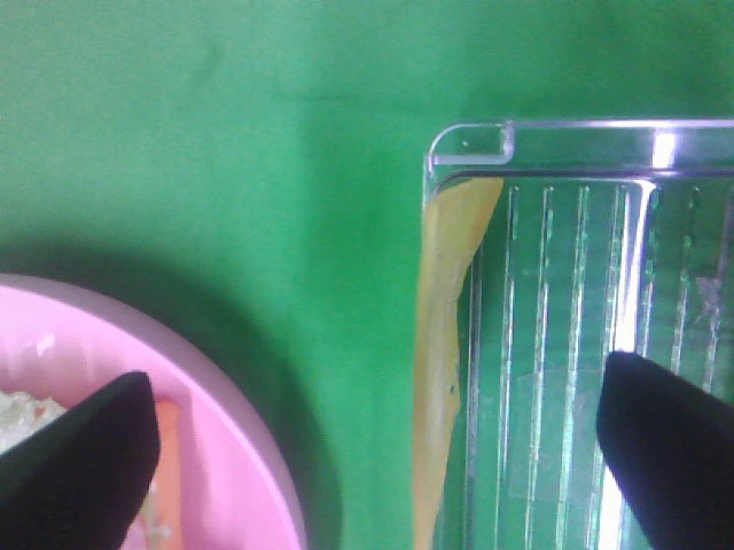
- Based on this photo, what's the distance between the spot at (403, 190) and the spot at (286, 73) (cm)?
- about 5.5 centimetres
- Of the spot at (286, 73) and the spot at (371, 515), which lies nearer to the camera?
- the spot at (286, 73)
- How far does the spot at (371, 515) sit from the spot at (330, 274) (cm)?
- about 9.6 centimetres
- Checking: how far is the spot at (290, 97) from the spot at (61, 78) (cm)?
- about 8.0 centimetres
- The spot at (290, 97) — depth (cm)?
- about 19.3 centimetres
- please estimate depth for the spot at (61, 78)
Answer in cm.
- about 19.9 centimetres
- What distance is the spot at (647, 383) from the camera at (cm)?
- about 10.2 centimetres
